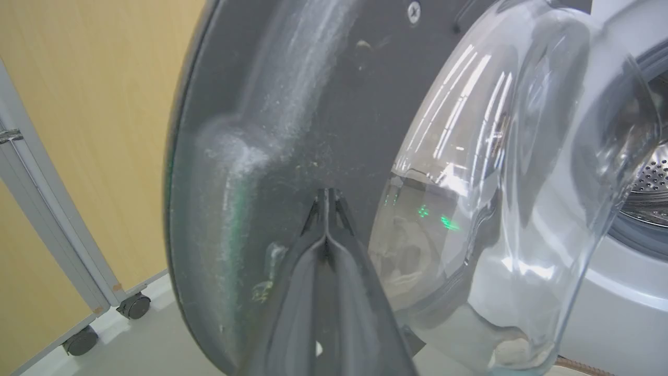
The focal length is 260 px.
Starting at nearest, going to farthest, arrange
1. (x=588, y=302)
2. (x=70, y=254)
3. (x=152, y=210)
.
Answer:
(x=588, y=302) < (x=70, y=254) < (x=152, y=210)

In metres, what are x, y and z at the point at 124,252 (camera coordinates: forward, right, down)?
(0.611, -0.508, 0.173)

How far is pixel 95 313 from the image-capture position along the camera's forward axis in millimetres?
592

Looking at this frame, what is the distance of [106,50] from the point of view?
0.488m

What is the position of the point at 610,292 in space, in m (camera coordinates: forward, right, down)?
(0.398, 0.472, 0.187)

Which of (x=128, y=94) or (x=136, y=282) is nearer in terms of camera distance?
(x=128, y=94)

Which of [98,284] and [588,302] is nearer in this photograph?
[588,302]

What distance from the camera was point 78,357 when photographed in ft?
1.876

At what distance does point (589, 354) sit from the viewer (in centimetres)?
45.7

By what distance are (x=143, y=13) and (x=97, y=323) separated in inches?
29.73

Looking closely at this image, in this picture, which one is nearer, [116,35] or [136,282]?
[116,35]

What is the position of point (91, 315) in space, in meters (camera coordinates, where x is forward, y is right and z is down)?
(0.586, -0.581, 0.323)

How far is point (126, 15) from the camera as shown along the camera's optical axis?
49.5 cm

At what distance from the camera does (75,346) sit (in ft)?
1.866

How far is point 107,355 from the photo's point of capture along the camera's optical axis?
580 millimetres

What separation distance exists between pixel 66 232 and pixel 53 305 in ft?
0.559

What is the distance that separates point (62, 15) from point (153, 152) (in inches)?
11.78

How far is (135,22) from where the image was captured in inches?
20.11

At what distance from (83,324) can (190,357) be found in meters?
0.284

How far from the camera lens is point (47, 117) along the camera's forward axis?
445 mm

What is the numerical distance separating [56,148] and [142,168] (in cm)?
15.9

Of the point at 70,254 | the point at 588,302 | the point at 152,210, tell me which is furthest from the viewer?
the point at 152,210

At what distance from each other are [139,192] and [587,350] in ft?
3.345
